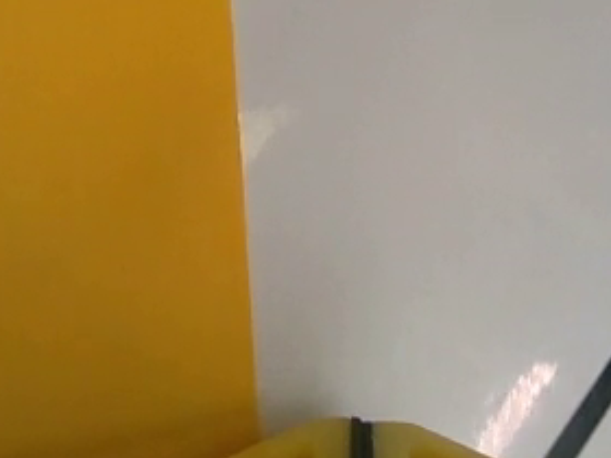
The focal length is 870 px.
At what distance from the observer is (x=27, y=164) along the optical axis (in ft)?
0.297

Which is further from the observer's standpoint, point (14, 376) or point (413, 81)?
point (413, 81)

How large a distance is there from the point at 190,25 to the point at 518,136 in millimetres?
46

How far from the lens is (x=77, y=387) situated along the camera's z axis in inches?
3.54

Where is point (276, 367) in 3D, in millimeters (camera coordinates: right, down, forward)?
(-3, 15, 98)

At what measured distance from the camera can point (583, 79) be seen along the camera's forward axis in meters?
0.120

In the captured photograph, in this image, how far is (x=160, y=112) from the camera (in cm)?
9.6

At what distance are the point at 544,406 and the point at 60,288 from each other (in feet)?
0.202

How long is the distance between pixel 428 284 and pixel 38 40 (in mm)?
53

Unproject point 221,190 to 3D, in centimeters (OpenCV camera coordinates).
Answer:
(-0.9, -0.4, 9.8)

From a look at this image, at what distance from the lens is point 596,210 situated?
4.64 inches

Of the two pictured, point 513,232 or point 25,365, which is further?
point 513,232

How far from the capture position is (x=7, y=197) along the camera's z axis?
0.090 metres

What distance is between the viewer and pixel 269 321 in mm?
99

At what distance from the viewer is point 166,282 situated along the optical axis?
0.095m

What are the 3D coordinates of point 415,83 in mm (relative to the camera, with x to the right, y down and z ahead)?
(14, -19, 109)

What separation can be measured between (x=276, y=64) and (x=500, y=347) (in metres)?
0.045

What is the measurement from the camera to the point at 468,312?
10.8cm

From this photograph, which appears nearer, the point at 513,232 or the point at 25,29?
the point at 25,29

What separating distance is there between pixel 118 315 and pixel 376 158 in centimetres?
3.6

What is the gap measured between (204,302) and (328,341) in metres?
0.015
